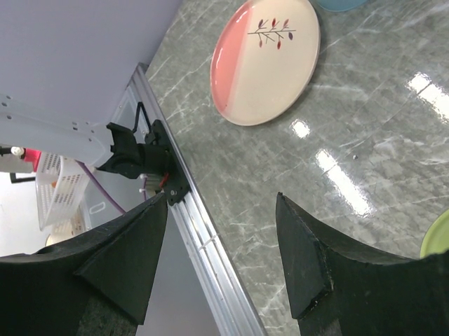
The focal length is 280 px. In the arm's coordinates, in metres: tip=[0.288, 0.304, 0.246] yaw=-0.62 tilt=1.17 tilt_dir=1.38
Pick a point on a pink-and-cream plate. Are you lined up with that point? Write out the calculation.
Pink-and-cream plate: pixel (265, 54)
Going straight down, the gripper lands at: (369, 199)
Offset right in the image ≈ -0.134 m
Offset up in the image ≈ 0.221 m
Image right, in the arm's axes = (cos(yaw), sin(yaw)) = (cos(-0.62), sin(-0.62)) = (0.814, -0.581)
Image up, in the arm's axes = (-sin(yaw), cos(yaw)) = (0.581, 0.814)
Move = offset right · image right + offset up · image up = -0.134 · (0.814, -0.581) + 0.221 · (0.581, 0.814) = (0.019, 0.258) m
New position = tip + move = (0.288, 0.304) + (0.019, 0.258) = (0.307, 0.562) m
Distance to move = √(0.019² + 0.258²) = 0.259 m
Lined up (within 0.02 m)? 0.259 ≥ 0.02, so no
